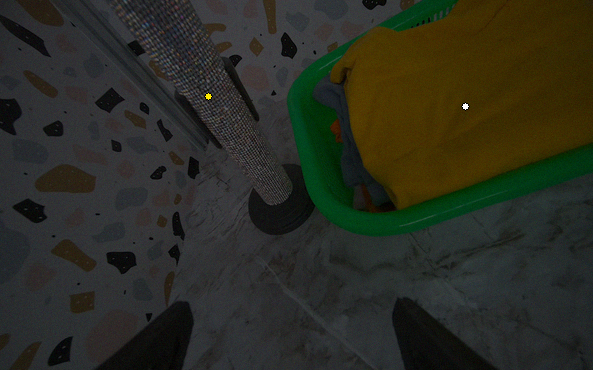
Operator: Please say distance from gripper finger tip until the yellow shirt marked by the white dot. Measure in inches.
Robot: 8.1 inches
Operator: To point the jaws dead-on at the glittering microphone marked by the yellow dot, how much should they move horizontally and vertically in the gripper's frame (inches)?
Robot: 2.3 inches left / 3.1 inches up
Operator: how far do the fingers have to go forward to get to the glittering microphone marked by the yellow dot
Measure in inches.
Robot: 3.6 inches
